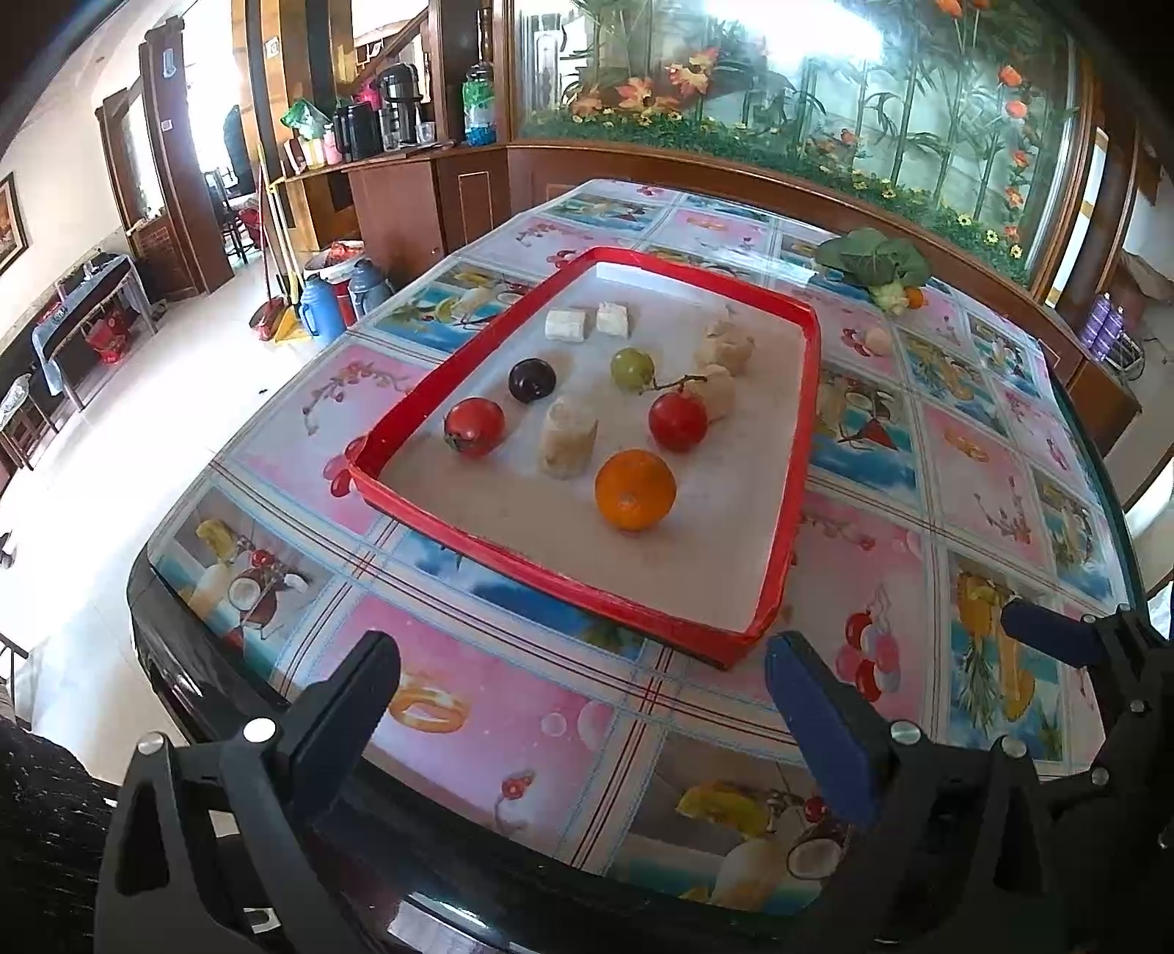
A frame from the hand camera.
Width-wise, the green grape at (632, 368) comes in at 27 millimeters.
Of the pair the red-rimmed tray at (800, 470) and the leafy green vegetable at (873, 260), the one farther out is the leafy green vegetable.
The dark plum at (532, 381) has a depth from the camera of 248 millimeters.
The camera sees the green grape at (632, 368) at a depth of 255 millimeters.
